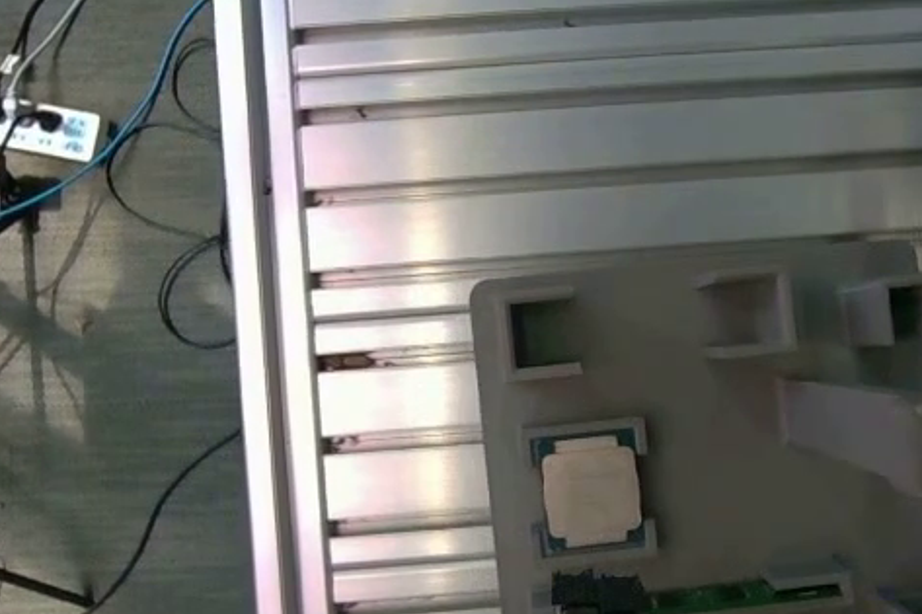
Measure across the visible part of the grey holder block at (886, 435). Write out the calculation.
Real size ≈ 2.8 cm
Edge pixels: (884, 475), (890, 390)
Apparent size = √((890 - 884)² + (475 - 390)²) = 85 px
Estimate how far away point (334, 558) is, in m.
0.368
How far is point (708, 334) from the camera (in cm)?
36.8
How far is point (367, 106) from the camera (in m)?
0.375
